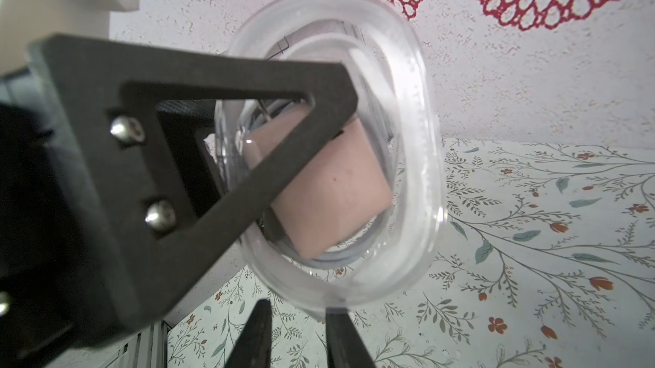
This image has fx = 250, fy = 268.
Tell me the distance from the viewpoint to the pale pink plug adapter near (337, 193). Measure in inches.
3.2
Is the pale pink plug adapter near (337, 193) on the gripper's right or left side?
right
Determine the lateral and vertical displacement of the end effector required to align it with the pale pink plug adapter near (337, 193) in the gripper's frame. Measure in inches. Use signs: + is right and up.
0.5, 1.8
